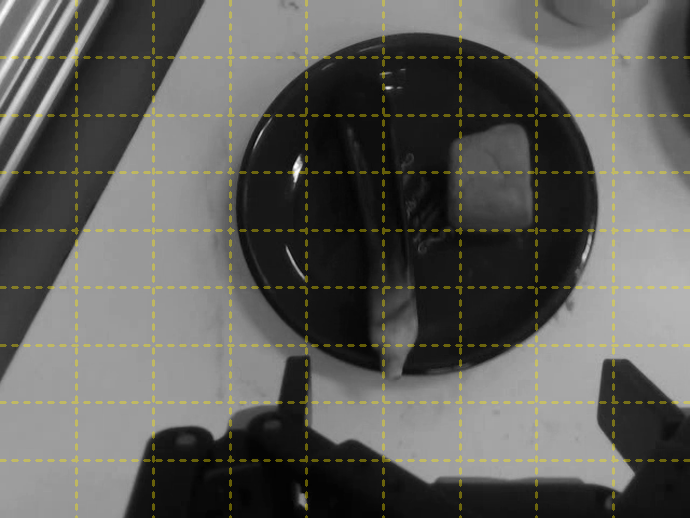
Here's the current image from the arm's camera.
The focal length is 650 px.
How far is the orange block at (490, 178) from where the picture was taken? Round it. 0.38 meters
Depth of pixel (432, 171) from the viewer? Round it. 0.43 meters
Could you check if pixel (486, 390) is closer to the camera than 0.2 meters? no
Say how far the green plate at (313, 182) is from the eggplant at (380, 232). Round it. 0.08 meters
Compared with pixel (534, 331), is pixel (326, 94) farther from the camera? yes
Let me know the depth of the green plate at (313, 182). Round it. 0.43 meters
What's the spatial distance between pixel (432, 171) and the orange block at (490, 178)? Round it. 0.06 meters
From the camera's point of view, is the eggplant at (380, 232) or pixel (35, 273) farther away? pixel (35, 273)
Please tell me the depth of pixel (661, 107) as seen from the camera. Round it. 0.44 meters
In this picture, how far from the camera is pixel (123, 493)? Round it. 0.40 meters
